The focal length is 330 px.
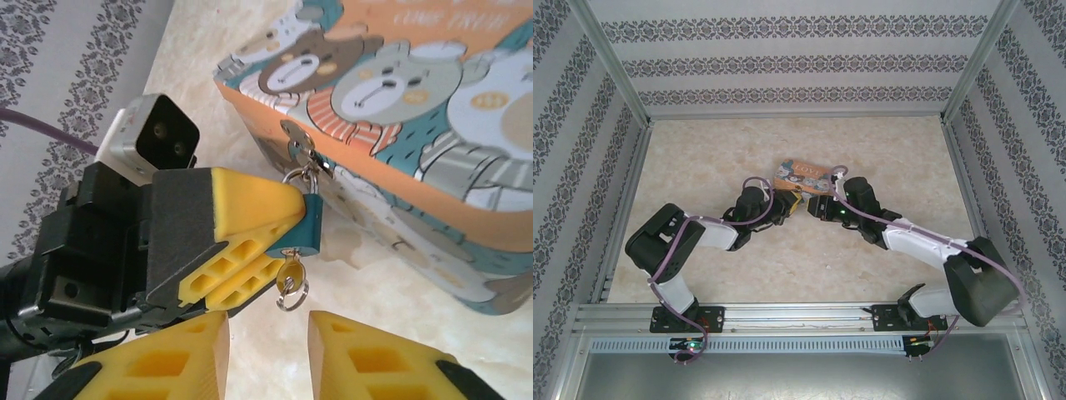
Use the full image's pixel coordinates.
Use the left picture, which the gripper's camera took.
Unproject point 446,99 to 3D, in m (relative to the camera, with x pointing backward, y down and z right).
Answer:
(-0.108, -0.034, 0.060)

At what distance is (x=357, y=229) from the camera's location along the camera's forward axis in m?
0.229

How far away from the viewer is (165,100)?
0.188 metres

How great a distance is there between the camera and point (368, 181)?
12.2 centimetres

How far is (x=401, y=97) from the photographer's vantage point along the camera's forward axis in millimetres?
115

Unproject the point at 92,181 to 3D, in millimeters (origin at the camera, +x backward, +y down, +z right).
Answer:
(-141, -10, -75)

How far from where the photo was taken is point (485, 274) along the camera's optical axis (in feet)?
0.375

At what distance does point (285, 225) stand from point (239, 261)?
2.4cm

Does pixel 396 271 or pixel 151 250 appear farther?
pixel 396 271

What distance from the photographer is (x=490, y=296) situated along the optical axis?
0.129 metres

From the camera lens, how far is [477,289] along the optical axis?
12.9 cm

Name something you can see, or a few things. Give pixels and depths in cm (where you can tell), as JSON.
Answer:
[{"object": "key", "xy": [291, 273], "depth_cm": 13.3}, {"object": "padlock", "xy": [304, 227], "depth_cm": 13.2}, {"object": "small ring", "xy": [292, 294]}]

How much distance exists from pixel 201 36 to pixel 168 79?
94 millimetres

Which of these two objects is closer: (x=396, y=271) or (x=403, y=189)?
(x=403, y=189)

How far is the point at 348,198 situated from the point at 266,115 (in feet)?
0.183

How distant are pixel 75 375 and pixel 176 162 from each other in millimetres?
151

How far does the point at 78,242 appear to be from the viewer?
4.99 inches

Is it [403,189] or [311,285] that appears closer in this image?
[403,189]
